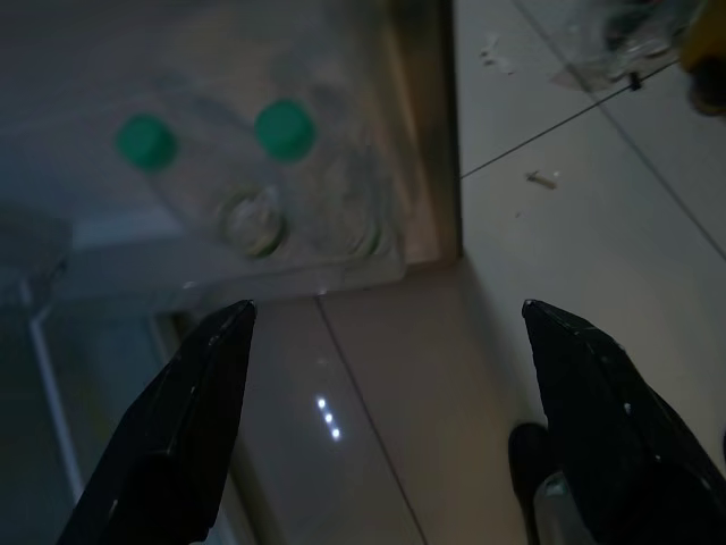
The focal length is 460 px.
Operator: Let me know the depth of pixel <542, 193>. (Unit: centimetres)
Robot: Roughly 73.8 centimetres.
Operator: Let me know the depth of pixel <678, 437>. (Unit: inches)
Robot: That's 2.7 inches.
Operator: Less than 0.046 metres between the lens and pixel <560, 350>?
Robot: Nope.
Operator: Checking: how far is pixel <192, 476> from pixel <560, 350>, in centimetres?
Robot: Looks like 7.3 centimetres.
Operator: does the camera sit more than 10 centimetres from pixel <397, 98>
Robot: Yep.
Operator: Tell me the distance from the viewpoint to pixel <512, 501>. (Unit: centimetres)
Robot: I'd estimate 64.9 centimetres.
